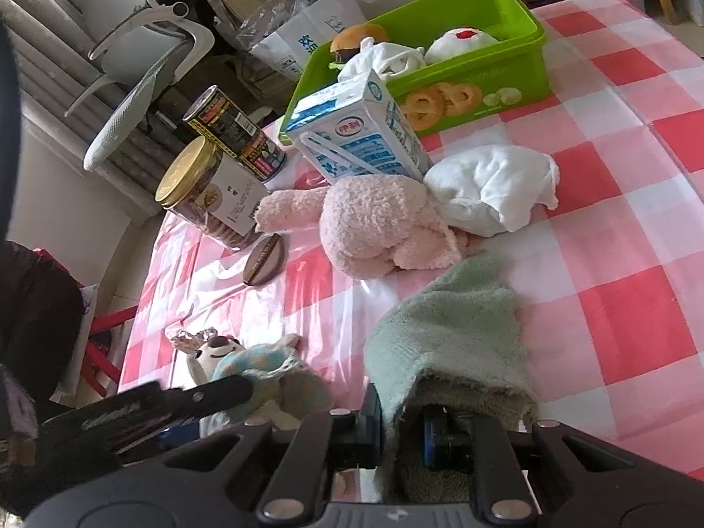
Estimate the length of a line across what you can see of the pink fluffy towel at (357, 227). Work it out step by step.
True size: about 6.5 cm
Edge pixels: (350, 176), (364, 278)
Size in pixels = sqrt((364 - 350)^2 + (278 - 176)^2) = 103 px
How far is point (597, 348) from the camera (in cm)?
18.1
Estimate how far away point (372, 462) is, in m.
0.090
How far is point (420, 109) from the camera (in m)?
0.295
